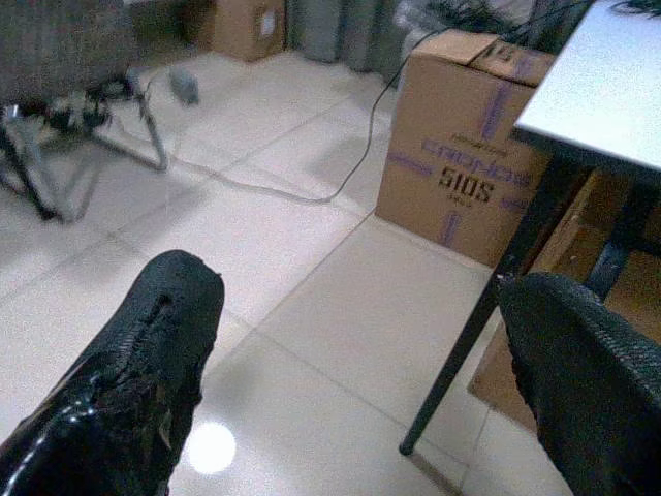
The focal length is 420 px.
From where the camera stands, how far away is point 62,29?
98.3 cm

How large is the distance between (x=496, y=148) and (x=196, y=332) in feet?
3.515

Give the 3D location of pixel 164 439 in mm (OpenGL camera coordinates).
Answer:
(-27, -32, -70)

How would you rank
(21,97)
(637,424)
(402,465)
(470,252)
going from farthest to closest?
(470,252), (21,97), (402,465), (637,424)

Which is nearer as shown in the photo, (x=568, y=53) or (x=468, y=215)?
(x=568, y=53)

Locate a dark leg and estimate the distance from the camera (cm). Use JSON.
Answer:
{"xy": [465, 352], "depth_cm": 65.3}

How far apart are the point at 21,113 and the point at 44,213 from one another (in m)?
0.297

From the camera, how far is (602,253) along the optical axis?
1.698ft

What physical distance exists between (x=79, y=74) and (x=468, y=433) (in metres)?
1.273

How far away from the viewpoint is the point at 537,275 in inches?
3.57

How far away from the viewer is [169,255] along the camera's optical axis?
0.091m

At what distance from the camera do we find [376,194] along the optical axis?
144.1cm

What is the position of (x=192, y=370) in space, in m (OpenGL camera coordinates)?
(-0.027, -0.024, -0.081)

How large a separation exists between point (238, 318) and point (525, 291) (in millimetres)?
1003

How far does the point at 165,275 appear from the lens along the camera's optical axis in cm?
8.3

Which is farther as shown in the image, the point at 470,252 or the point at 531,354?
the point at 470,252

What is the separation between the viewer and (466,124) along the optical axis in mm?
1036

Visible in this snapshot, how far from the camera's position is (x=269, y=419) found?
2.858ft
